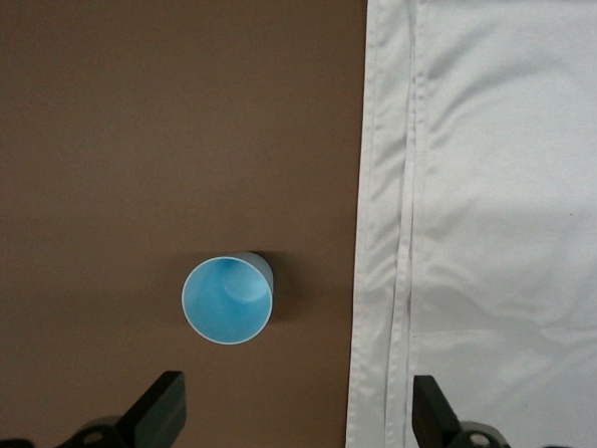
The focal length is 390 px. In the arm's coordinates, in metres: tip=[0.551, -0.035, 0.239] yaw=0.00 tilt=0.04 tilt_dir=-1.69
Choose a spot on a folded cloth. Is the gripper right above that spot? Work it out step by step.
Folded cloth: at (523, 252)
Going straight down, the gripper lands at: (315, 275)
Offset right in the image ≈ 0.216 m
Offset up in the image ≈ 0.020 m
Image right, in the arm's axes = (cos(yaw), sin(yaw)) = (cos(0.00), sin(0.00)) = (1.000, 0.000)
Image up, in the arm's axes = (-sin(yaw), cos(yaw)) = (0.000, 1.000)
Move = offset right * image right + offset up * image up = 0.216 * (1.000, 0.000) + 0.020 * (0.000, 1.000) = (0.216, 0.020) m
New position = tip + move = (0.551, -0.035) + (0.216, 0.020) = (0.767, -0.015) m
Distance to move = sqrt(0.216^2 + 0.020^2) = 0.217 m
Lined up (within 0.02 m)? 0.217 >= 0.02, so no
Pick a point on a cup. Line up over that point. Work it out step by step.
Cup: at (228, 300)
Going straight down, the gripper lands at: (315, 275)
Offset right in the image ≈ -0.090 m
Offset up in the image ≈ -0.022 m
Image right, in the arm's axes = (cos(yaw), sin(yaw)) = (cos(0.00), sin(0.00)) = (1.000, 0.000)
Image up, in the arm's axes = (-sin(yaw), cos(yaw)) = (0.000, 1.000)
Move = offset right * image right + offset up * image up = -0.090 * (1.000, 0.000) + (-0.022) * (0.000, 1.000) = (-0.090, -0.022) m
New position = tip + move = (0.551, -0.035) + (-0.090, -0.022) = (0.461, -0.057) m
Distance to move = sqrt((-0.090)^2 + (-0.022)^2) = 0.093 m
Lined up before moving (within 0.02 m)? 0.093 >= 0.02, so no
